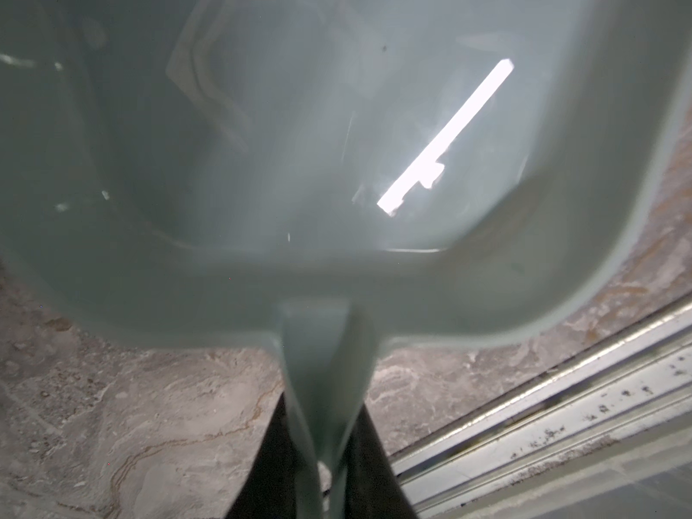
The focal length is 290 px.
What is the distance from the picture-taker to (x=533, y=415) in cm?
14.7

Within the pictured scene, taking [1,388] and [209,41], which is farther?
[1,388]

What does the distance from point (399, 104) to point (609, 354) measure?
0.130 m

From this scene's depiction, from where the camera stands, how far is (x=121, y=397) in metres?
0.143

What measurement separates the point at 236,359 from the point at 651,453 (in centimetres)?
19.9

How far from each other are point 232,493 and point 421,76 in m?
0.236

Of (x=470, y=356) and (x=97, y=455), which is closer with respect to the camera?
(x=470, y=356)

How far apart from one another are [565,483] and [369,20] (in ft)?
0.716

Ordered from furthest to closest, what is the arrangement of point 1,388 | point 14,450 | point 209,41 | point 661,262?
point 14,450 > point 1,388 > point 661,262 > point 209,41

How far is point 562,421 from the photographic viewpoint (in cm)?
14.7

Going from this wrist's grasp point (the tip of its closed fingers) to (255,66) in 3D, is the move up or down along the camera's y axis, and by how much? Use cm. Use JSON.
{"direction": "up", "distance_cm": 8.8}

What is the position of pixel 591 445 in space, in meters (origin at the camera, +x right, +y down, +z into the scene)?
(0.119, 0.084, 0.156)

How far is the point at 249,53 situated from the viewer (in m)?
0.063

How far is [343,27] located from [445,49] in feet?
0.075

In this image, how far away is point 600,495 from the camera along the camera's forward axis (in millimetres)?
171

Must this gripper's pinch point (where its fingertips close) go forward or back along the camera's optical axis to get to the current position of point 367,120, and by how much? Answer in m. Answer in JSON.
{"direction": "back", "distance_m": 0.027}

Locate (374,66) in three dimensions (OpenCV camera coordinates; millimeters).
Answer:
(6, -41, 65)

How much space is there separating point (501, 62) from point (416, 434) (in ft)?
0.508

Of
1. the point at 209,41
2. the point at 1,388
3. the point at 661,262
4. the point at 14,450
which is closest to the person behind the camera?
the point at 209,41

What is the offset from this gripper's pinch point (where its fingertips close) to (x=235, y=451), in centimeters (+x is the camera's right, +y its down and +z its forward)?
(-5.6, 5.6, 7.0)

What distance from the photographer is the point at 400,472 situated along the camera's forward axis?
17.3 cm

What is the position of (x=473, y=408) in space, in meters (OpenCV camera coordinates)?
(0.060, 0.066, 0.146)

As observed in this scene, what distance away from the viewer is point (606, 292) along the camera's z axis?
4.45 inches

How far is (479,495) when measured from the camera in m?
0.180

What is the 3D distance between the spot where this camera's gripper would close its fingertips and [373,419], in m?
0.064

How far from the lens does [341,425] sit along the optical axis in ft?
0.231

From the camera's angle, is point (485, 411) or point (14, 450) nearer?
point (485, 411)
